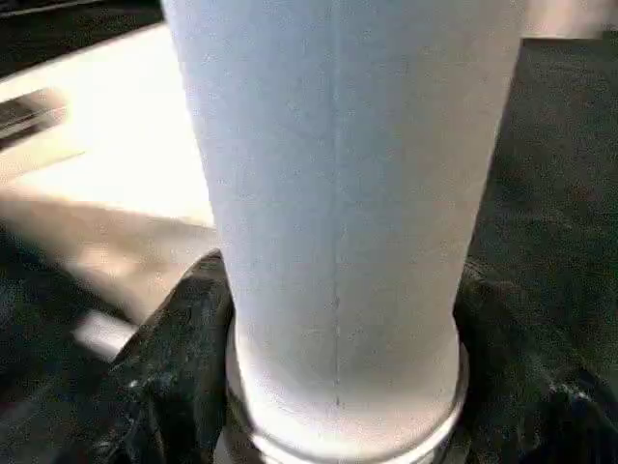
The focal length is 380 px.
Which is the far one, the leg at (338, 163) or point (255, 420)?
Point (255, 420).

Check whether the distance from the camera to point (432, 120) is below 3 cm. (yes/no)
No.

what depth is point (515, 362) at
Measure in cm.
6.7 cm.

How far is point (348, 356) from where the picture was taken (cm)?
6.5 cm.

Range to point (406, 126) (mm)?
45 mm.

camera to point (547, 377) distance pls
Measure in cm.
6.1 cm.

